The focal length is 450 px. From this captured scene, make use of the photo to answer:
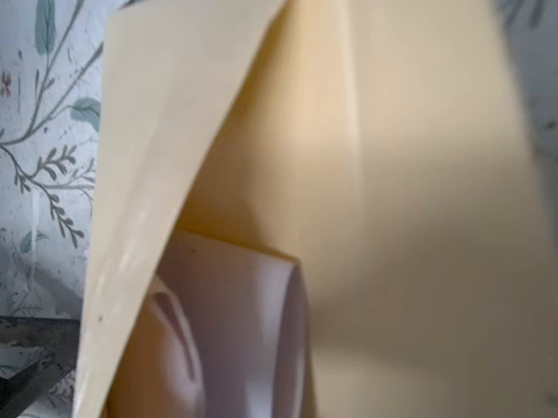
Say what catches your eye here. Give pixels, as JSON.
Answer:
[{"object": "white letter", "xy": [233, 395]}]

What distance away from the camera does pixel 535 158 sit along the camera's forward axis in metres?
0.088

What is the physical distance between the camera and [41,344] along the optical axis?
15.1 cm

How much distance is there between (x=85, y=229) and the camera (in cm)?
16.0

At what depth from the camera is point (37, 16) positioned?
0.554 ft

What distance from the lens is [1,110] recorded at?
18.7 centimetres

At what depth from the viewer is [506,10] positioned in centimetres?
9.0

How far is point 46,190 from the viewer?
17.2 cm
